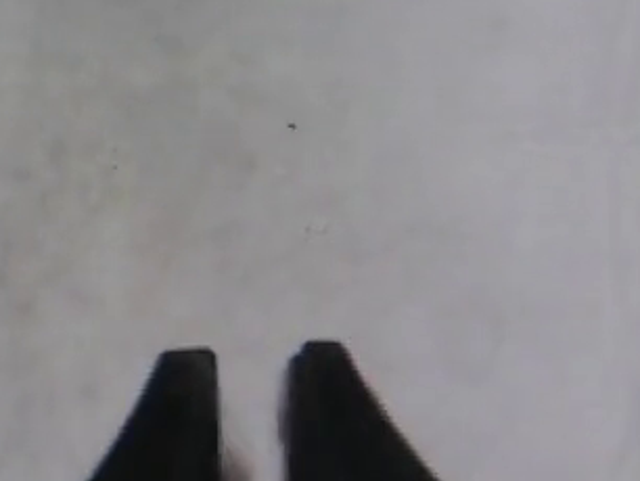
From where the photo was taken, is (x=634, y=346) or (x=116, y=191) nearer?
(x=634, y=346)

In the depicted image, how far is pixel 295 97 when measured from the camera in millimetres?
357

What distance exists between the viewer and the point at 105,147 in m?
0.369

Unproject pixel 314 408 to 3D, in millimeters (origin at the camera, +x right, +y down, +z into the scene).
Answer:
(-1, 16, 103)

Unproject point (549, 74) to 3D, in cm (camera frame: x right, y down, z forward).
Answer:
(7.5, -5.5, 33.8)

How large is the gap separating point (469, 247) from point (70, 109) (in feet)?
0.516

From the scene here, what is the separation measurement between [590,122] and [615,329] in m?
0.066

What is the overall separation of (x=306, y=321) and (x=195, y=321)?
0.037 m

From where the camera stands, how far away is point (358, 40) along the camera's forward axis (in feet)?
1.176

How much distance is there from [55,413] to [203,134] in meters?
0.106

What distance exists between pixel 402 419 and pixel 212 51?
0.148 m

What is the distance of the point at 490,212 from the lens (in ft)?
1.080

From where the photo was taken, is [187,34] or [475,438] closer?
[475,438]

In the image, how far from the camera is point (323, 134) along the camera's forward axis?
35.1 centimetres

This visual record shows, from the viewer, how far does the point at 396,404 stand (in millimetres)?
318

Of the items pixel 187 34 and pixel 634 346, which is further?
pixel 187 34

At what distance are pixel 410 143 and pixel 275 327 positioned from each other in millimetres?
75

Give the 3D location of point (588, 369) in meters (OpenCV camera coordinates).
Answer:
(0.076, 0.036, 0.309)

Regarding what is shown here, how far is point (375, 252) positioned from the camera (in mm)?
334

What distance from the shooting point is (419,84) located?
1.141 feet

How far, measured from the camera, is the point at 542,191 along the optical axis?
1.074 ft
